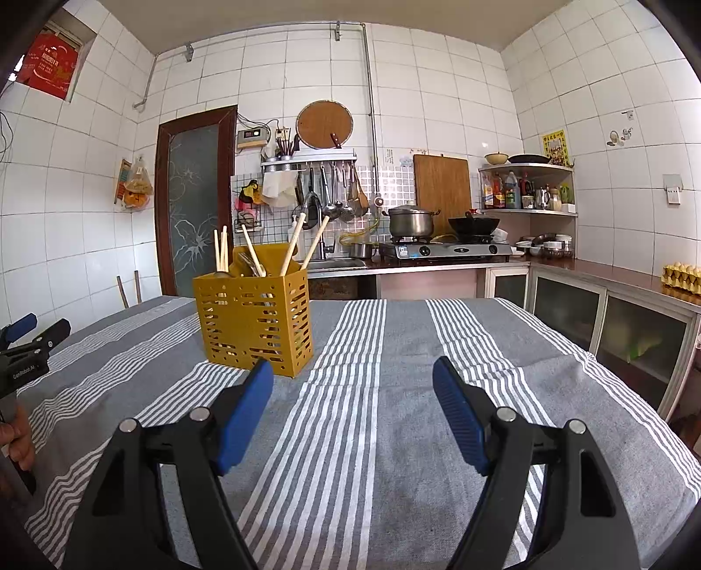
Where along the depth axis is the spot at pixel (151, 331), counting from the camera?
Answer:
0.45 metres
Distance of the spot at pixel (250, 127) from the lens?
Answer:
1.47 metres
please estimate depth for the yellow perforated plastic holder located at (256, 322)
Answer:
0.32 metres
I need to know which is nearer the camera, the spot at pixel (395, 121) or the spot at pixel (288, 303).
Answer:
the spot at pixel (288, 303)
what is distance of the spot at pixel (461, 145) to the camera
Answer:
1.67 metres
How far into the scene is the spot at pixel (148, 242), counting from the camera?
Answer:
1.52 metres
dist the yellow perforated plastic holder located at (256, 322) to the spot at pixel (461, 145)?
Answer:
1.96 metres
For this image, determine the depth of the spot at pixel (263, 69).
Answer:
1.37 metres
